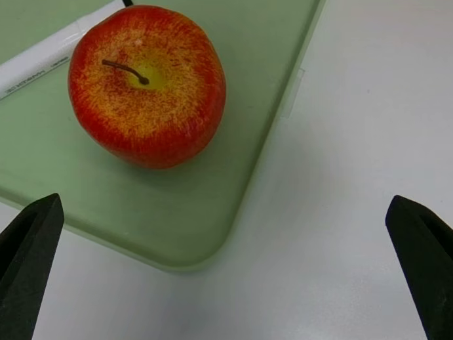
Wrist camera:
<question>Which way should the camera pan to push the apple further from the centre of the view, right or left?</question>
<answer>right</answer>
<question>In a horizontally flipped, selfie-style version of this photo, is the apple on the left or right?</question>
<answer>right</answer>
